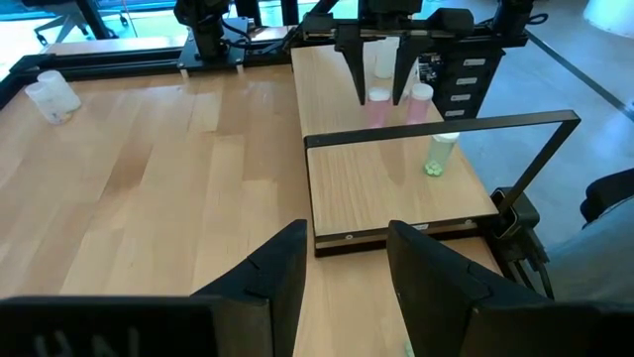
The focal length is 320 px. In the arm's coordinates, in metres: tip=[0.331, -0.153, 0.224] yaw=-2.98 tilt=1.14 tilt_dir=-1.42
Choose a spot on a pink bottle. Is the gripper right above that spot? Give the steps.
Pink bottle: at (421, 95)
Spot straight below the gripper: below the image
Offset right in the image ≈ 0.113 m
Offset up in the image ≈ 0.281 m
Image right, in the arm's axes = (cos(yaw), sin(yaw)) = (cos(-2.98), sin(-2.98)) = (-0.987, -0.161)
Image up, in the arm's axes = (-sin(yaw), cos(yaw)) = (0.161, -0.987)
Move = offset right × image right + offset up × image up = 0.113 × (-0.987, -0.161) + 0.281 × (0.161, -0.987) = (-0.066, -0.296) m
Target = tip + move = (0.331, -0.153) + (-0.066, -0.296) = (0.265, -0.449) m
Length of the move = √((-0.066)² + (-0.296)²) = 0.303 m
Lined up (within 0.02 m)? 0.303 ≥ 0.02, so no
